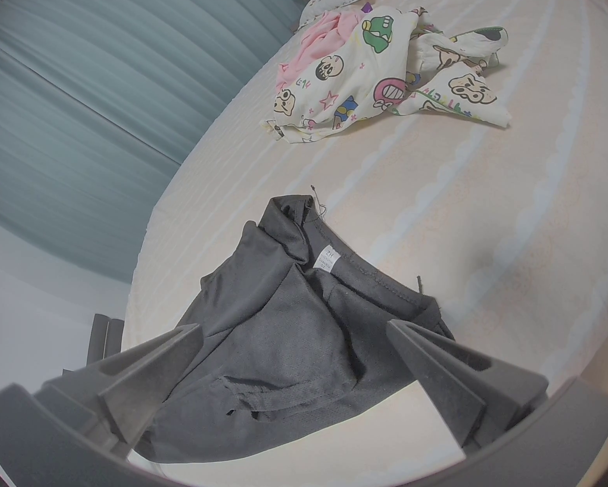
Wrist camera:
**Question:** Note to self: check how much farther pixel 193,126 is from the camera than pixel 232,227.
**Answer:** 0.877 m

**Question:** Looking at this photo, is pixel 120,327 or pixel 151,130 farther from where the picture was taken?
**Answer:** pixel 120,327

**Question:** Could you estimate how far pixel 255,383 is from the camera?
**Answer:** 0.169 m

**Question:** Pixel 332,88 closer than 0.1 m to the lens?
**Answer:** no

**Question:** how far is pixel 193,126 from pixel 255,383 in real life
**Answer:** 1.625 m

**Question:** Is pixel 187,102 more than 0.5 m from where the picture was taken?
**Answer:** yes

